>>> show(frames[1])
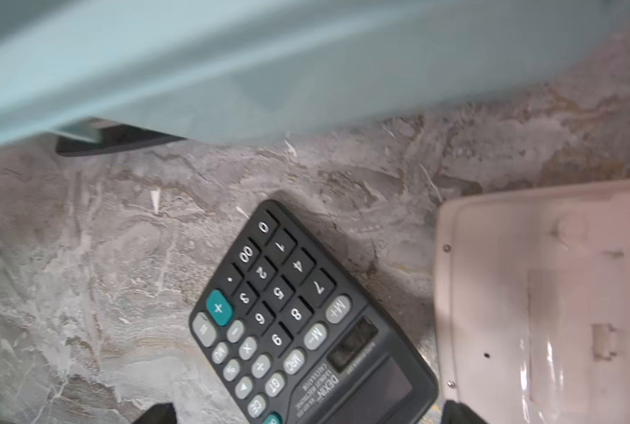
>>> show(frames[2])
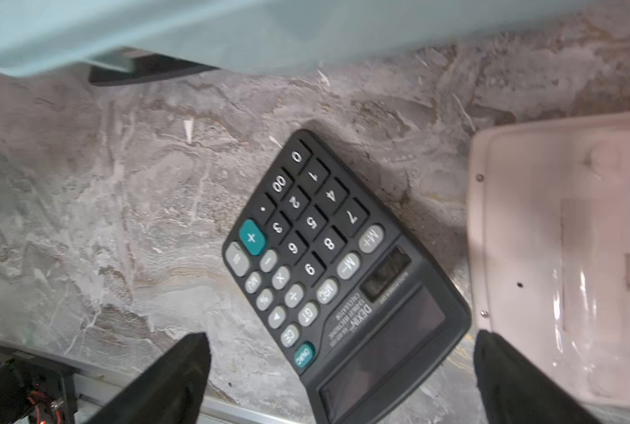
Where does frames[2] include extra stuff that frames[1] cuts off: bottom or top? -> bottom
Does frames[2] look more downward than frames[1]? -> yes
